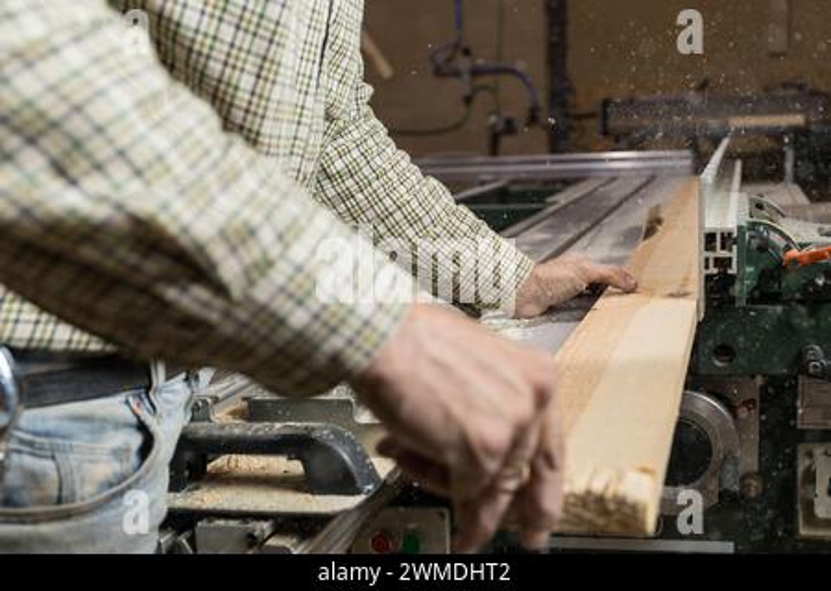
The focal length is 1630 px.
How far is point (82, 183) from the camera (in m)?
1.71
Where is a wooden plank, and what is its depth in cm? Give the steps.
Location: (630, 379)
Endpoints: (593, 530), (693, 180)
Size in pixels = sqrt((693 - 593)^2 + (530 - 180)^2) = 364 px
True size ≈ 50.0 cm
Depth = focal length * true size / size in pixels = 1630 * 50.0 / 364 = 223.9 cm
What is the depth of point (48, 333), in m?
2.06
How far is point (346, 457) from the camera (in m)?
2.27
